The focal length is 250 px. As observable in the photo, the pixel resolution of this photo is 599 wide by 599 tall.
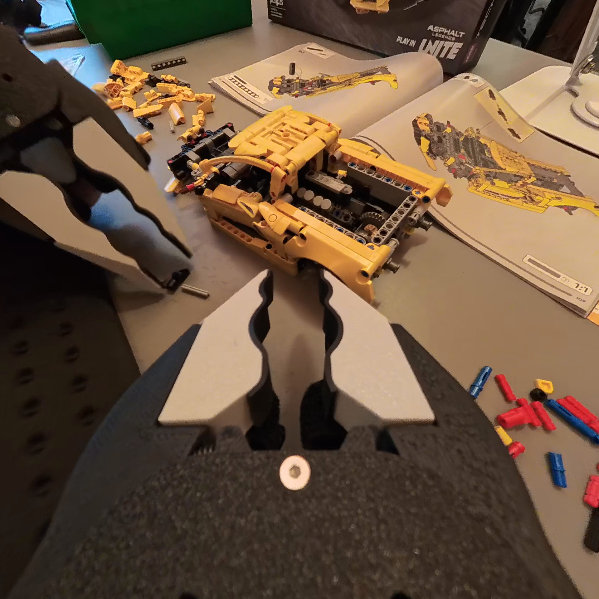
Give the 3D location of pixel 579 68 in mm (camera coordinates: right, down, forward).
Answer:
(338, -279, 303)

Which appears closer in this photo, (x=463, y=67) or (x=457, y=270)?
(x=457, y=270)

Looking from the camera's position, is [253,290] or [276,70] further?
[276,70]

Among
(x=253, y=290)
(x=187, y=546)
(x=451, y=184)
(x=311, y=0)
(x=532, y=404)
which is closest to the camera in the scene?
(x=187, y=546)

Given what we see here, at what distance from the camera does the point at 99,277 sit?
0.669 feet

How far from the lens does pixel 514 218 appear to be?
223 millimetres

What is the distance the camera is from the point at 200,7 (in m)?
0.424

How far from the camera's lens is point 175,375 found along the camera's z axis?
7.4 centimetres

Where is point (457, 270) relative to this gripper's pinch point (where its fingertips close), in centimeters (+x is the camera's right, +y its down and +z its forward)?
(12.7, -0.8, 4.9)

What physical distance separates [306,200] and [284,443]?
16.7 centimetres

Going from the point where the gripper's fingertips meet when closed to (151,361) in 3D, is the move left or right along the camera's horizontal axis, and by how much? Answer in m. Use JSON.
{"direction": "left", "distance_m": 0.102}

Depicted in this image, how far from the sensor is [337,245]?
0.518 ft

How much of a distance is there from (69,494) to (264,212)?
161 millimetres

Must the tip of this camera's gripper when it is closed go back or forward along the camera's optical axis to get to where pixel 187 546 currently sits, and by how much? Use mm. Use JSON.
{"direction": "back", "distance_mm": 111}

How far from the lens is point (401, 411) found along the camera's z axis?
6.5cm

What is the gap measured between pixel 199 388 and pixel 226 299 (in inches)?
5.22

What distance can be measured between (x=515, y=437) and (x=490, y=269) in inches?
4.77

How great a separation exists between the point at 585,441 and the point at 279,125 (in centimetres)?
28.1

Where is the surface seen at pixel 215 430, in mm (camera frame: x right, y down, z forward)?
(-21, 33, 63)

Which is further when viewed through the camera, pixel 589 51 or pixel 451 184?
pixel 589 51

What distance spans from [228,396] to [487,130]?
35.6cm

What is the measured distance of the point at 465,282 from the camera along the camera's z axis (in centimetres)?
19.6

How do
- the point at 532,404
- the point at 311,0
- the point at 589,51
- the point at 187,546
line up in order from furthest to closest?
the point at 311,0 → the point at 589,51 → the point at 532,404 → the point at 187,546

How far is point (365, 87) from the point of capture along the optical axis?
28.6cm

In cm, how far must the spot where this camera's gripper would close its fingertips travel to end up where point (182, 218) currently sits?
15.6

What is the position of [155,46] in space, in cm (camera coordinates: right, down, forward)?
(-24.7, -43.5, 43.2)

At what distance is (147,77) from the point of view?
0.386 metres
